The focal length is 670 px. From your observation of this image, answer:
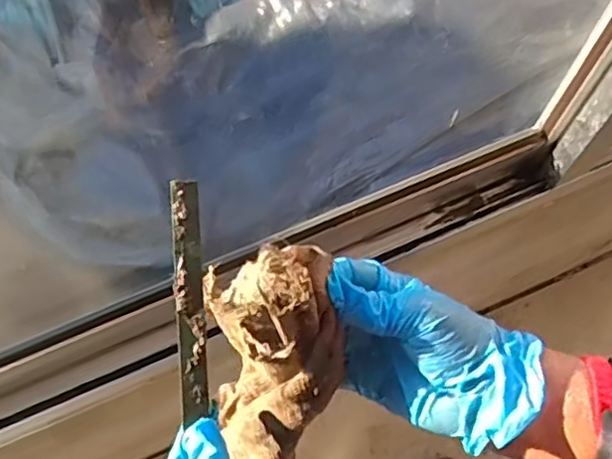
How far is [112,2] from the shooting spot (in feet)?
5.250

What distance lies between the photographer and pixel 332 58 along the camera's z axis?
4.102 ft

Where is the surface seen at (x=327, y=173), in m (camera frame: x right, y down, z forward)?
(0.038, -0.100, 1.188)

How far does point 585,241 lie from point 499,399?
898mm

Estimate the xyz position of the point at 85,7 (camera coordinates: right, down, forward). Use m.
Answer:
(-0.536, -0.541, 1.604)

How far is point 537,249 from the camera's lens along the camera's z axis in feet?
3.755

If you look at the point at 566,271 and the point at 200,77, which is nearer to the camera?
the point at 566,271

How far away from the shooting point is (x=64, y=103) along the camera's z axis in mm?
1508

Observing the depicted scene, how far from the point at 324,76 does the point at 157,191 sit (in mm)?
408

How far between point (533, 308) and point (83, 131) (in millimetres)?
1020

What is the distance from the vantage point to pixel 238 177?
130.0cm

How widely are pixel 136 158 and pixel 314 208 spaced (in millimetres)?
435

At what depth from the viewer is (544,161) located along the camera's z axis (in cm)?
70.4

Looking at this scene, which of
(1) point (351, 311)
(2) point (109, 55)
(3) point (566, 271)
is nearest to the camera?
(1) point (351, 311)

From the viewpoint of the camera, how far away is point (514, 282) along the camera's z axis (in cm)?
122.7

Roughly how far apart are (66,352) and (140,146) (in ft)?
2.607

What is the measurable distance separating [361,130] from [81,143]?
2.171 ft

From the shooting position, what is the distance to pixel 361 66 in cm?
122.7

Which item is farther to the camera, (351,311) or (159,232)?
(159,232)

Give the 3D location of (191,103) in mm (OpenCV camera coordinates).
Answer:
(-237, -260, 1367)

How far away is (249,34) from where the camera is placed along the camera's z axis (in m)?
1.329

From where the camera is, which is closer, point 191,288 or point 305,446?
point 191,288

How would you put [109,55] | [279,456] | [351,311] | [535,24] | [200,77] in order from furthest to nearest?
[109,55] > [200,77] > [535,24] > [279,456] > [351,311]
